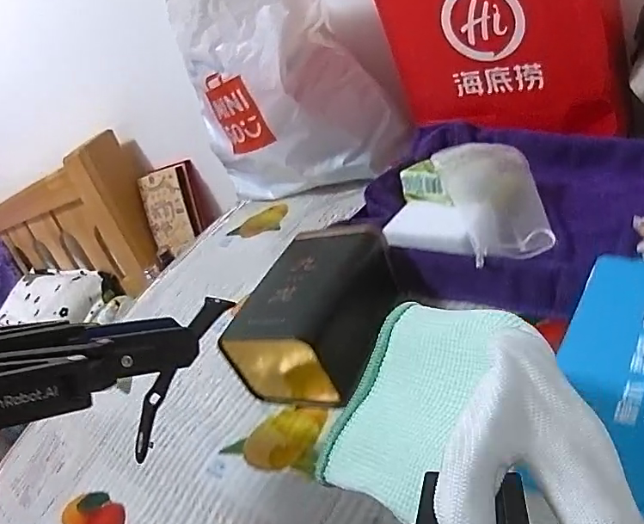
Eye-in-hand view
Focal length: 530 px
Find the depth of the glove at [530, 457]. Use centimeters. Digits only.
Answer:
10.4
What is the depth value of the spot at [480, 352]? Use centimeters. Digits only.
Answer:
14.8
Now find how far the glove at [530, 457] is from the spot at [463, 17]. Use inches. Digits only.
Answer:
18.8
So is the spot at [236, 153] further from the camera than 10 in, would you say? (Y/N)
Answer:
Y
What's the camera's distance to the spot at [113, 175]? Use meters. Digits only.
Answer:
1.062
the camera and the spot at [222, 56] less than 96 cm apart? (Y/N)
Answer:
Y
